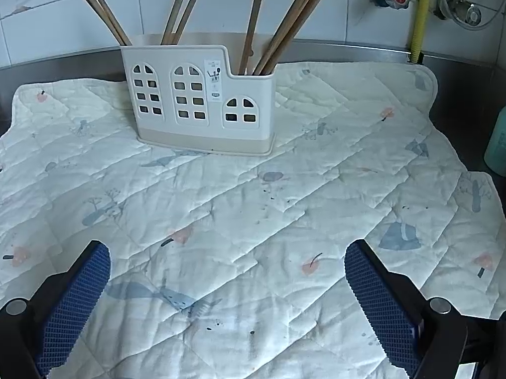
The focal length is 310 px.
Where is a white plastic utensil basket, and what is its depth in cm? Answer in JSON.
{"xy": [189, 100], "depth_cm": 36.5}
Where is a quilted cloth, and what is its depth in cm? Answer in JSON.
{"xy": [227, 344], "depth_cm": 19.3}
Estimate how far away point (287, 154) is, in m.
0.382
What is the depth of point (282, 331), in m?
0.198
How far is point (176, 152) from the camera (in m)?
0.401
